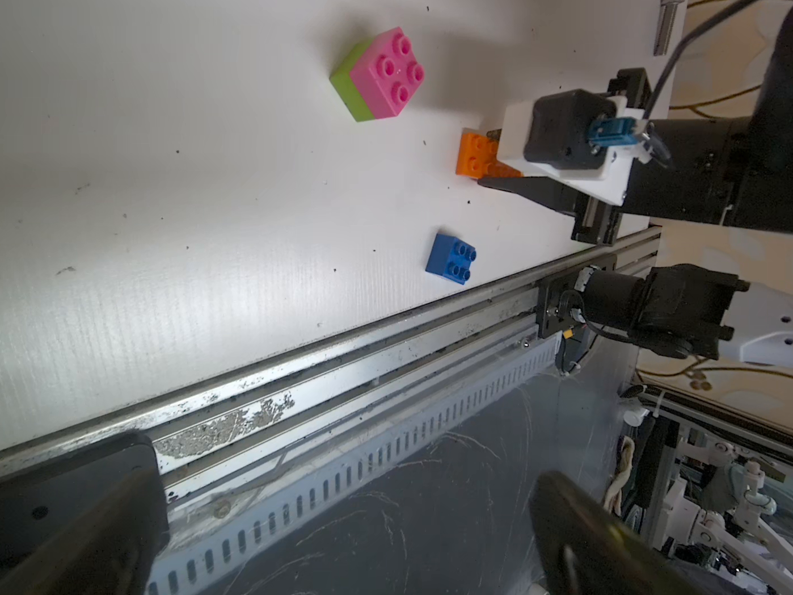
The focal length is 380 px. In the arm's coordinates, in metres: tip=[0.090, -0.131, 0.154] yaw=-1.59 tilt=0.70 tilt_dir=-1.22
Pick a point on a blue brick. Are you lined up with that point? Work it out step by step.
Blue brick: at (453, 255)
Where the gripper would land if lowered straight down: (182, 322)
Gap right in the picture ≈ 0.203 m
Gap up in the picture ≈ 0.015 m
Picture right, in the arm's axes = (cos(yaw), sin(yaw)) = (cos(-1.59), sin(-1.59)) = (-0.019, -1.000)
Picture up, in the arm's axes = (-sin(yaw), cos(yaw)) = (1.000, -0.019)
Move = gap right · picture right + gap up · picture up = 0.203 · (-0.019, -1.000) + 0.015 · (1.000, -0.019) = (0.011, -0.203) m
New position = tip + move = (0.090, -0.131) + (0.011, -0.203) = (0.101, -0.334) m
Length of the move = √(0.011² + (-0.203)²) = 0.203 m
Lined up (within 0.02 m)? 0.203 ≥ 0.02, so no
